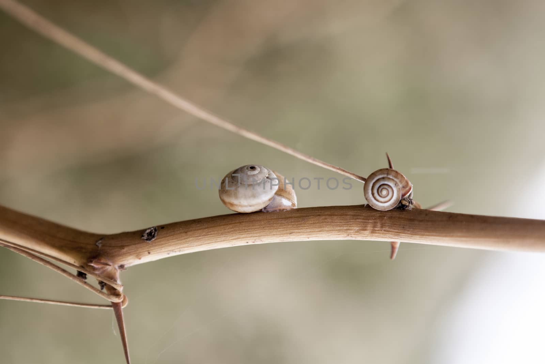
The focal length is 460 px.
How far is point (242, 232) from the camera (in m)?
0.081
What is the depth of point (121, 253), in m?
0.080
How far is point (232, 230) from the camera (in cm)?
8.1
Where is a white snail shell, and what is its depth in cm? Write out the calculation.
Pixel: (256, 190)
Opposite edges: (219, 186), (295, 194)
Apparent size = sqrt((295 - 219)^2 + (194 - 186)^2) = 76 px
Actual size ≈ 1.5 cm
Depth = focal length * actual size / apparent size = 460 * 1.5 / 76 = 9.1 cm
